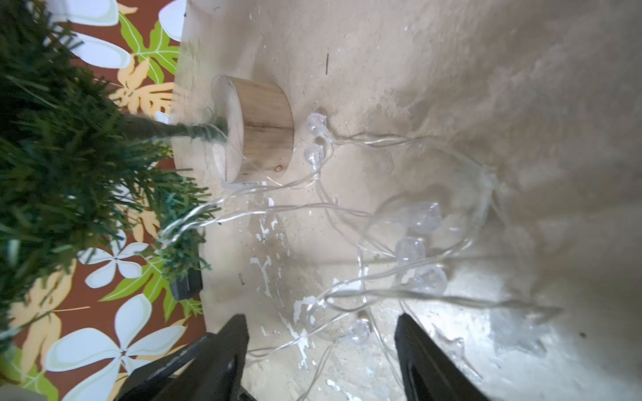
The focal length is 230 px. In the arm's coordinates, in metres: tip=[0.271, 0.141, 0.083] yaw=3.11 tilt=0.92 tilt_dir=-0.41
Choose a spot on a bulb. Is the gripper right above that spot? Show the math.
Bulb: at (409, 248)
Spot straight below the gripper: (412, 274)
Gap right in the image ≈ -0.003 m
Gap up in the image ≈ 0.015 m
Image right, in the arm's axes = (cos(yaw), sin(yaw)) = (cos(3.11), sin(3.11)) = (-1.000, 0.032)
Image up, in the arm's axes = (-sin(yaw), cos(yaw)) = (-0.032, -1.000)
Move = gap right × image right + gap up × image up = -0.003 × (-1.000, 0.032) + 0.015 × (-0.032, -1.000) = (0.003, -0.015) m
Goal = tip + move = (0.271, 0.141) + (0.003, -0.015) = (0.274, 0.126) m
Distance to move = √(0.003² + (-0.015)²) = 0.015 m
Lined up (within 0.02 m)? 0.015 < 0.02, so yes
